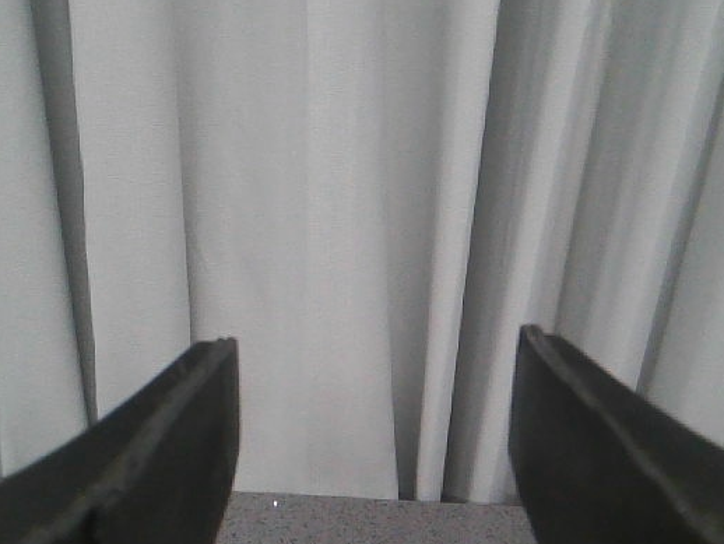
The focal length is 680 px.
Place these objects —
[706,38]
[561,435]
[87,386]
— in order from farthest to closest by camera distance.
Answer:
[87,386], [706,38], [561,435]

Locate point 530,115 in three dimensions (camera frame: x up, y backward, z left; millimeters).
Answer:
(133, -573, -143)

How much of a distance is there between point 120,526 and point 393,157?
521mm

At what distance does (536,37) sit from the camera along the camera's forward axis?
0.55m

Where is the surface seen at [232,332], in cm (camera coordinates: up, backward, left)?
(-5.4, -62.5, 11.6)

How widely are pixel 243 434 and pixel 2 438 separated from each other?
0.690ft

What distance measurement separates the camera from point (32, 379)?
605 mm

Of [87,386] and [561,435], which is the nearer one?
[561,435]

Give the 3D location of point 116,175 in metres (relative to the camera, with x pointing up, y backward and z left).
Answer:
(0.075, -0.530, 0.189)

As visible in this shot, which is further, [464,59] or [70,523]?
[464,59]

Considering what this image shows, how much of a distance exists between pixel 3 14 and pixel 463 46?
0.34 m

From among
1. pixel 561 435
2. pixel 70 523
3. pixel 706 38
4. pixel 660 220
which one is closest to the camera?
pixel 70 523

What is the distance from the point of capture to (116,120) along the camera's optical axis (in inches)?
20.24

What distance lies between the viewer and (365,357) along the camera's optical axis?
2.023 ft

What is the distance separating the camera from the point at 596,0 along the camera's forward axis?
1.686 ft

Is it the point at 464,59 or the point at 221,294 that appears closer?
the point at 464,59

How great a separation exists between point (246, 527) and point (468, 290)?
0.951 ft

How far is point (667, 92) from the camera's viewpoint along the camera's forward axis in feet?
1.81

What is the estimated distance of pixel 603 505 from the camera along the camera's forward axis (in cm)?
8.5

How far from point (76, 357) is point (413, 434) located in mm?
315

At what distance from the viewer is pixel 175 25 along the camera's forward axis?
1.714ft

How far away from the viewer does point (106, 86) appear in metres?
0.50

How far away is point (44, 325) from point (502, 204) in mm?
405
